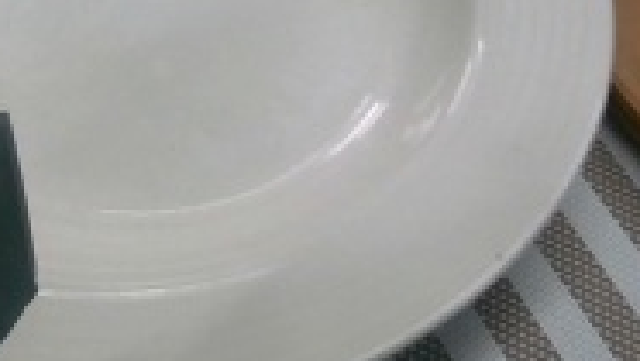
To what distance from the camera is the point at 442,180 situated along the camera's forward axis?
0.153m

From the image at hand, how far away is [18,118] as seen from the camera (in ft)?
0.589

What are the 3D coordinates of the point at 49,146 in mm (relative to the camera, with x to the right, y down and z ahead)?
(-63, -8, 177)

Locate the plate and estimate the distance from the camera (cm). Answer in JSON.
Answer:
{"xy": [142, 67], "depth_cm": 18.9}

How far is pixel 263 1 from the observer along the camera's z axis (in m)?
0.200

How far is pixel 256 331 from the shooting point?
132mm

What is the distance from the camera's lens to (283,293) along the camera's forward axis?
137 mm

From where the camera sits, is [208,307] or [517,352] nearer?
[208,307]

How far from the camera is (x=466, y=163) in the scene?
0.505 ft

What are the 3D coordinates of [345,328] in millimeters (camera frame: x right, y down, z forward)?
(5, 26, 131)

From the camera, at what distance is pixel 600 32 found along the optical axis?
0.547 ft

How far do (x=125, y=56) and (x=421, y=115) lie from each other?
0.248ft

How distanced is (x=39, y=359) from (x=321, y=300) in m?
0.049

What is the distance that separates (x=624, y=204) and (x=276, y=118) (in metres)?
0.090

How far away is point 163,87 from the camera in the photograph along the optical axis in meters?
0.186

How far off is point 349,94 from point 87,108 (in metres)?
0.063

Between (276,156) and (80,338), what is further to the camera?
(276,156)

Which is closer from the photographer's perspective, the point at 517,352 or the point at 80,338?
the point at 80,338
